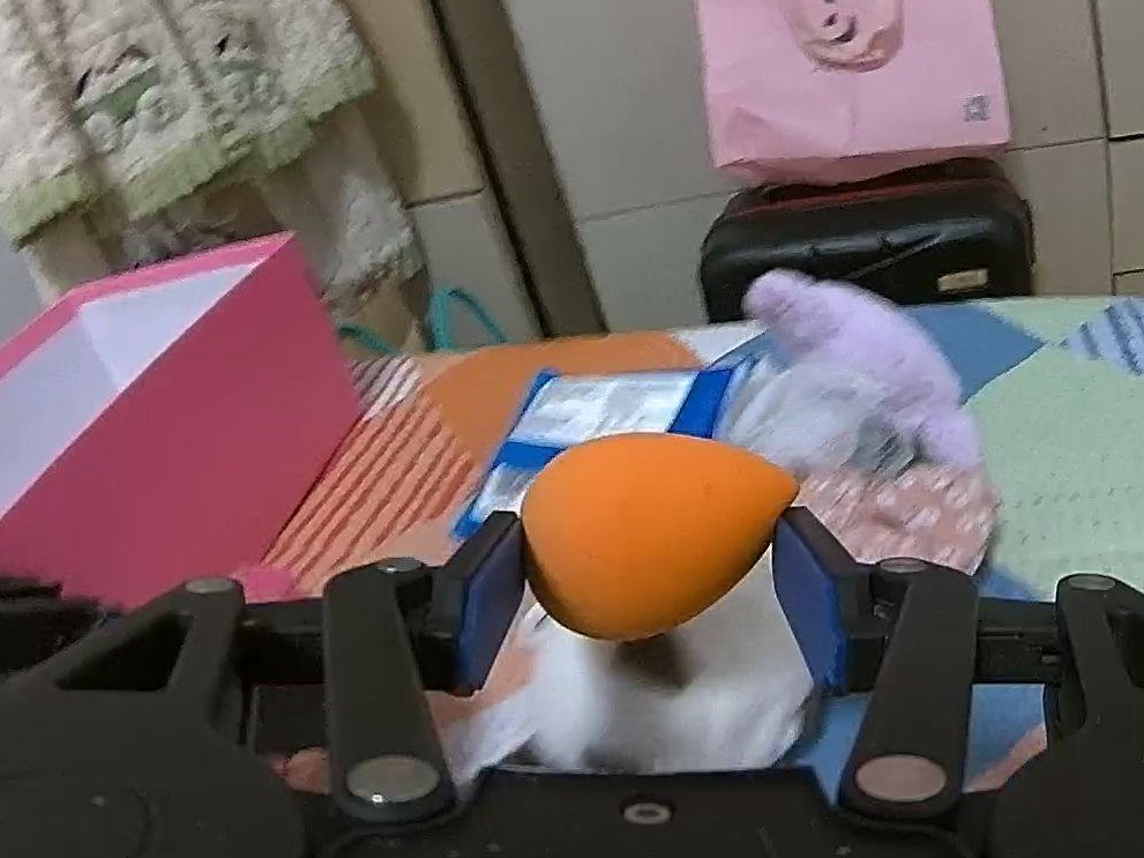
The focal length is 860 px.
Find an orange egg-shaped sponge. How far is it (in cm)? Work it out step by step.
Pixel: (644, 531)
Edge pixels: (659, 434), (659, 632)
Size in pixels = 632 - 434 = 198 px
True size ≈ 3.4 cm
Distance from the camera = focal length · true size / size in pixels = 860 · 3.4 / 198 = 14.8 cm
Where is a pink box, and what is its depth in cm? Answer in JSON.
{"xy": [144, 438], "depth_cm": 30.7}
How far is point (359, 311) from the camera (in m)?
1.21
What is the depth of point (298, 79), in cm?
105.2
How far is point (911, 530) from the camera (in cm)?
24.0
